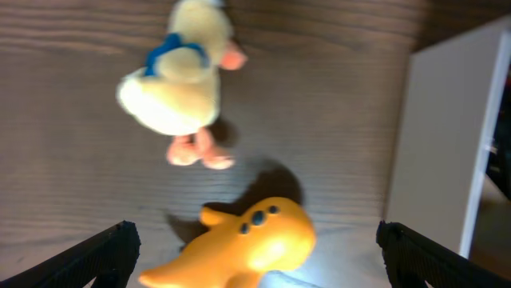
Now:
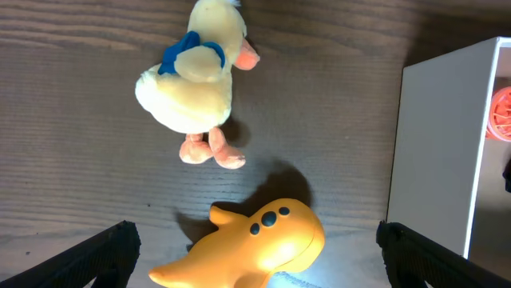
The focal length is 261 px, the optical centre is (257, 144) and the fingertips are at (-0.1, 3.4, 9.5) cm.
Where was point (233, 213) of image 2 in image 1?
[224, 213]
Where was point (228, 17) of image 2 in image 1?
[211, 17]
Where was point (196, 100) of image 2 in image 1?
[180, 101]
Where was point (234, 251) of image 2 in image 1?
[225, 251]
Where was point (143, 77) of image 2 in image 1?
[127, 80]
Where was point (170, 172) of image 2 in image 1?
[160, 174]
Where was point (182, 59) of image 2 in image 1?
[162, 61]
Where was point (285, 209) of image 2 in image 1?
[274, 207]
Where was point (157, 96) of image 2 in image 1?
[143, 99]
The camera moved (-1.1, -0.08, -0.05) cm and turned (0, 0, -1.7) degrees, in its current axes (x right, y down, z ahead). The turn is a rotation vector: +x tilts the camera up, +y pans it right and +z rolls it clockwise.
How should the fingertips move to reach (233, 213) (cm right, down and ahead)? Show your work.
Same point in image 1: (224, 213)
Lens distortion: small
Corrected for the turn = (224, 213) rotated by (0, 0, 1.7) degrees = (222, 212)
Disparity in x = 222 - 233 = -11 px
Pixels from centre = 222 - 257 = -35 px
Depth = (focal length · move right - pixels from centre · move ahead) / disparity = (261 · (-1.1) - (-35) · (-0.05)) / (-11) = (-287.1 - 1.75) / (-11) = -288.85 / (-11) = 26.3 cm
Right of the camera = (x - centre x) · depth / focal length = (233 - 257) · 26.3 / 261 = -2.4 cm
Down from the camera = (y - centre y) · depth / focal length = (213 - 144) · 26.3 / 261 = 7.0 cm
From the fingertips = (right, down, depth) - fingertips = (-2.4, 7.0, 26.3) - (-0.1, 3.4, 9.5) = (-2.3, 3.6, 16.8) cm
Would the fingertips close on that exact spot? no
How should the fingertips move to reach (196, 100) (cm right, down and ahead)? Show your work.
Same point in image 1: (180, 101)
Lens distortion: small
Corrected for the turn = (180, 101) rotated by (0, 0, 1.7) degrees = (181, 99)
Disparity in x = 181 - 196 = -15 px
Pixels from centre = 181 - 257 = -76 px
Depth = (focal length · move right - pixels from centre · move ahead) / disparity = (261 · (-1.1) - (-76) · (-0.05)) / (-15) = (-287.1 - 3.8) / (-15) = -290.9 / (-15) = 19.4 cm
Right of the camera = (x - centre x) · depth / focal length = (196 - 257) · 19.4 / 261 = -4.5 cm
Down from the camera = (y - centre y) · depth / focal length = (100 - 144) · 19.4 / 261 = -3.3 cm
From the fingertips = (right, down, depth) - fingertips = (-4.5, -3.3, 19.4) - (-0.1, 3.4, 9.5) = (-4.4, -6.7, 9.9) cm
Would the fingertips close on that exact spot? no
